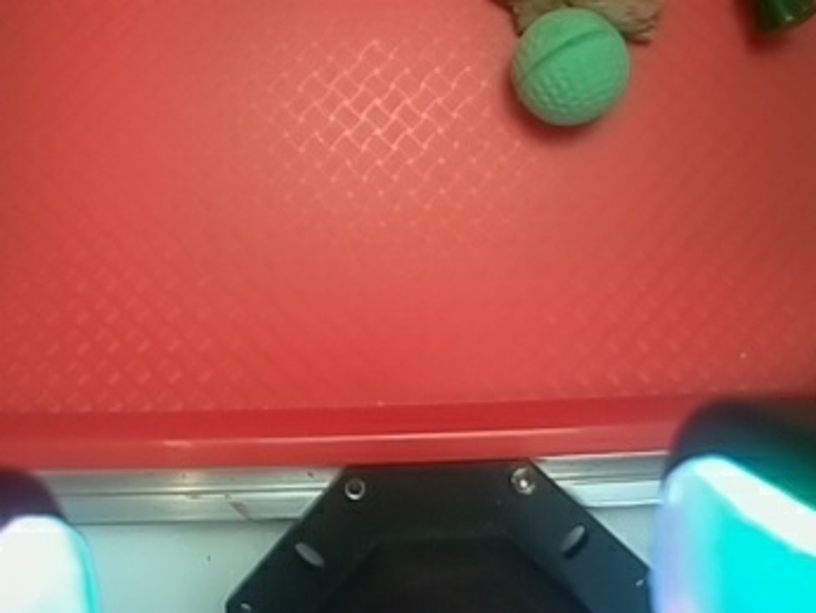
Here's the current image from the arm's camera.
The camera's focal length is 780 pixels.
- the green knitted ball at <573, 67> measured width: 4.1 centimeters.
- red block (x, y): No red block in view.
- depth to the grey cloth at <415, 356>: Not found.
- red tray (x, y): <136, 396>
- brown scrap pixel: <585, 1>
